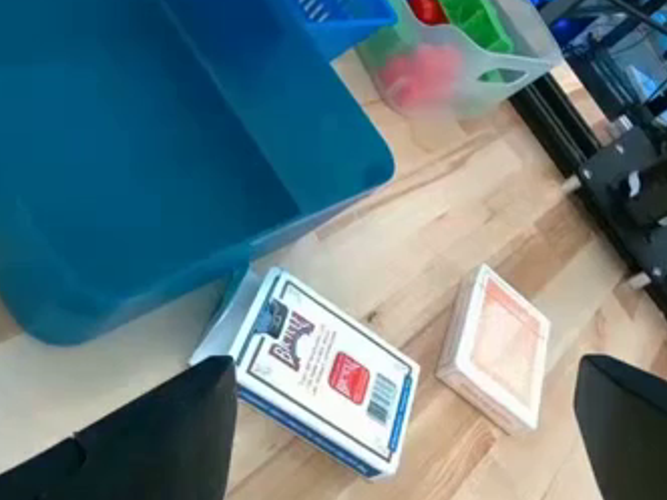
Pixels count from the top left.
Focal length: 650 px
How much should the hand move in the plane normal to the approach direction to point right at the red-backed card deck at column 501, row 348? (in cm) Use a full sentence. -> It's 7.7 cm right and 12.4 cm down in the gripper's frame.
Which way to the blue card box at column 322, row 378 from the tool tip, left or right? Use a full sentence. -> To line up with the blue card box at column 322, row 378, the gripper must shift left.
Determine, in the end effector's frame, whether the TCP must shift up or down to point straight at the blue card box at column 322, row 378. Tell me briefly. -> It's down in the gripper's frame.
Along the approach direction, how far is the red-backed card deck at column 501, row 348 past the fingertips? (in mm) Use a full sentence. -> In the gripper's forward direction, the gap from the tips to the red-backed card deck at column 501, row 348 measures 262 mm.
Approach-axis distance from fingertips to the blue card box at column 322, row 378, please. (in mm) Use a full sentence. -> Along where the gripper points, the separation between its tips and the blue card box at column 322, row 378 is 170 mm.
